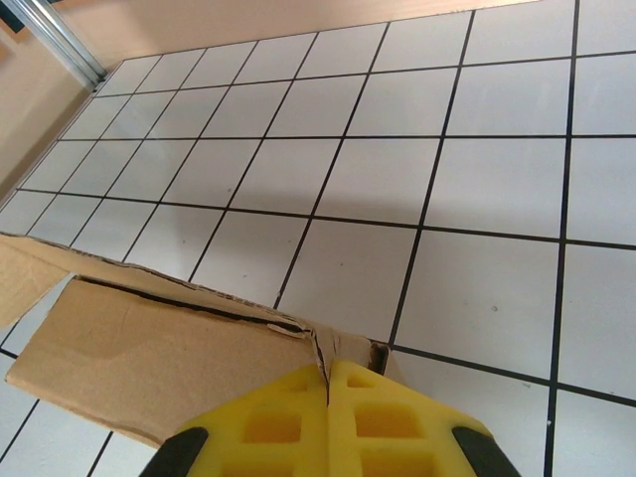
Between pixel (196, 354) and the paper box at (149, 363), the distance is 2.1 centimeters.
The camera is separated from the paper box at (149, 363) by 14.7 centimeters.
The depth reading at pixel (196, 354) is 14.2 centimeters.
